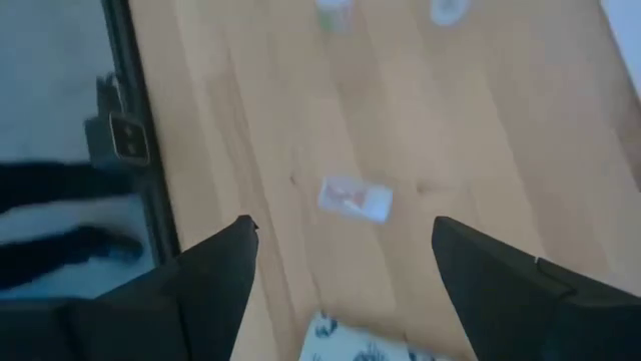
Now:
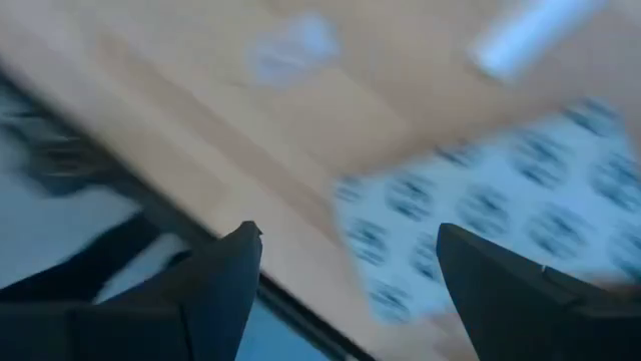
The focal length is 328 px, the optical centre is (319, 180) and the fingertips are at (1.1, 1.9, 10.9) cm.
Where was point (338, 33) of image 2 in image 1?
[395, 213]
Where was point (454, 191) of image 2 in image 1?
out of view
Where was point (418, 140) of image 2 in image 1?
[397, 317]
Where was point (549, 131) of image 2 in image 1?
out of view
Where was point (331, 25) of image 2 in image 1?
[393, 202]
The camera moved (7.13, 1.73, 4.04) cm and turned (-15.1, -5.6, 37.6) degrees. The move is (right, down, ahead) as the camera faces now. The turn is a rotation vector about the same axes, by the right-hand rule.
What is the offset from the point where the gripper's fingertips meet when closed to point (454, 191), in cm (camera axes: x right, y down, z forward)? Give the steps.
In image 1: out of view, so can't triangulate
Estimated depth ≈ 25.4 cm
Right of the camera = (x - centre x) × depth / focal length = (454 - 319) × 25.4 / 328 = 10.5 cm
Down from the camera = (y - centre y) × depth / focal length = (191 - 180) × 25.4 / 328 = 0.9 cm
Offset = (right, down, depth) - fingertips = (10.5, 0.9, 25.4) - (1.1, 1.9, 10.9) = (9.4, -1.0, 14.5) cm
Would the fingertips close on that exact spot? no
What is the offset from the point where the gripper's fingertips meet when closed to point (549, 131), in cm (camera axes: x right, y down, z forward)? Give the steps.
In image 1: out of view, so can't triangulate
Estimated depth ≈ 23.6 cm
Right of the camera ≈ 16.8 cm
Down from the camera ≈ -3.5 cm
Offset = (right, down, depth) - fingertips = (16.8, -3.5, 23.6) - (1.1, 1.9, 10.9) = (15.7, -5.4, 12.7) cm
Would the fingertips close on that exact spot? no
